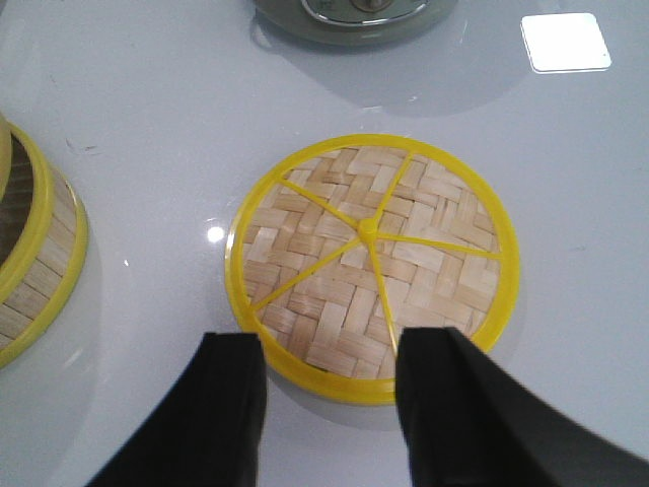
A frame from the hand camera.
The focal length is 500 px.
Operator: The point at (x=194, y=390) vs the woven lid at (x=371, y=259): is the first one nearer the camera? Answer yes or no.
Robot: yes
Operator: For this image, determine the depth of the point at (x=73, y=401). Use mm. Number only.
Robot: 355
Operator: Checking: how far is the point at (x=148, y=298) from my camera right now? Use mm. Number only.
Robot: 390
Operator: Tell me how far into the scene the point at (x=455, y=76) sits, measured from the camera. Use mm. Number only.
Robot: 486
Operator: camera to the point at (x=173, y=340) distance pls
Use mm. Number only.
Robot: 373
